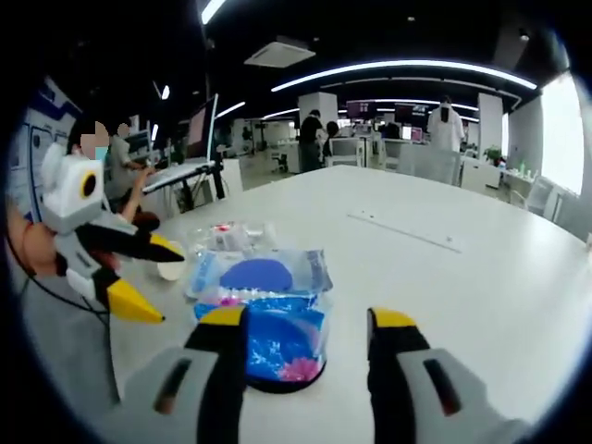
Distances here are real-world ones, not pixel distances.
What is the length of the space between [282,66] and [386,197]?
3742mm

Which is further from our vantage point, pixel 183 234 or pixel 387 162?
pixel 387 162

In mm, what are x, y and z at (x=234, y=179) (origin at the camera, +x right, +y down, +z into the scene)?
(-785, -505, 2048)

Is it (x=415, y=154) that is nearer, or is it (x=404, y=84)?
(x=415, y=154)

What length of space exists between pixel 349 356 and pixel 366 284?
0.118m

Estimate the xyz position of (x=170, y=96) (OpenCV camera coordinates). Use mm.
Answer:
(-3312, -3179, 3146)

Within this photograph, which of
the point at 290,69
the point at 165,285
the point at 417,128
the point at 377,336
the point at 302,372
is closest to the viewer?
the point at 377,336

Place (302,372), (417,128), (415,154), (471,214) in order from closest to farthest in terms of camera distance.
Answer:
(302,372) < (471,214) < (415,154) < (417,128)

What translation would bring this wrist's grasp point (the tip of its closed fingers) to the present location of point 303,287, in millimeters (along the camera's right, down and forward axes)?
(-12, 29, 125)

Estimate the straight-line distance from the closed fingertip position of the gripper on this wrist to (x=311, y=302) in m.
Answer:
0.078

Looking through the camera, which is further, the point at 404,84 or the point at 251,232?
the point at 404,84

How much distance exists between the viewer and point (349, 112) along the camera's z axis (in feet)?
10.487

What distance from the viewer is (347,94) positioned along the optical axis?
498.2 cm

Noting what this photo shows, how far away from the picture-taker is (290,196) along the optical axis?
0.643 metres

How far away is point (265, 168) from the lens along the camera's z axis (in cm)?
504.7

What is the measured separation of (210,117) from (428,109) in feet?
10.706

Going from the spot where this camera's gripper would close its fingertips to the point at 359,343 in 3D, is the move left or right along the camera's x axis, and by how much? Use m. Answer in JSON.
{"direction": "right", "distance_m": 0.049}

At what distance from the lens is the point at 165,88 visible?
263.5cm

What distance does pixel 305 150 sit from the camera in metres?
3.618

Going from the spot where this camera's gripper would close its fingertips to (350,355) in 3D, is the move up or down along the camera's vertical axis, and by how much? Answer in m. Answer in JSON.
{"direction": "down", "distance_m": 0.083}

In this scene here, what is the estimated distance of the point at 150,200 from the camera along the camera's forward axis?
131.0 centimetres

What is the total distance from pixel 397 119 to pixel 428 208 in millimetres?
2986

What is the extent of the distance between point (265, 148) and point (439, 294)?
18.618 ft

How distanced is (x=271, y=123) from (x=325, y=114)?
1626 millimetres

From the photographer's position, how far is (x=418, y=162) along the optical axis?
1060mm

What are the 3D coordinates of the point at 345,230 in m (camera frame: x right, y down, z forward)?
(0.088, 0.013, 0.410)

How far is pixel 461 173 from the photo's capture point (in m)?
2.018
